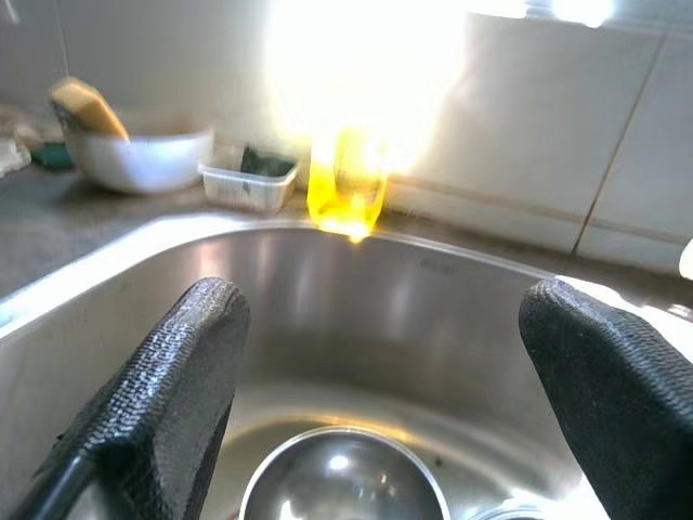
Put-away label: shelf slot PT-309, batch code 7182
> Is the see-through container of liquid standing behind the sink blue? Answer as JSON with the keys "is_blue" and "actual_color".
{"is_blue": false, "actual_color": "yellow"}
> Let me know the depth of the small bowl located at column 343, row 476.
approximately 14.2 inches
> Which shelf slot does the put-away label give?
The label gives shelf slot PT-309.
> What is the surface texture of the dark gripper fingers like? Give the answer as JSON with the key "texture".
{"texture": "fine woven or ridged pattern"}
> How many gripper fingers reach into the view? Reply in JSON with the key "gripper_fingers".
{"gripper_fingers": 2}
